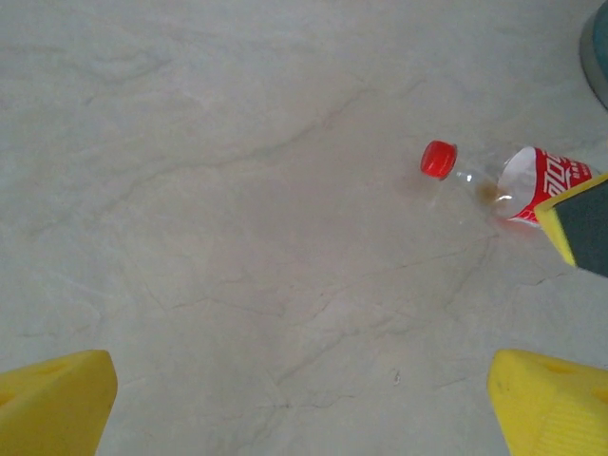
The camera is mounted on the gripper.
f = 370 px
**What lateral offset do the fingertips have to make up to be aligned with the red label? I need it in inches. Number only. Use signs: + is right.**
8.2

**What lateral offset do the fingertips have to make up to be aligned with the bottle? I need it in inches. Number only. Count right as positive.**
7.7

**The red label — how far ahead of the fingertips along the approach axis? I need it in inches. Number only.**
8.5

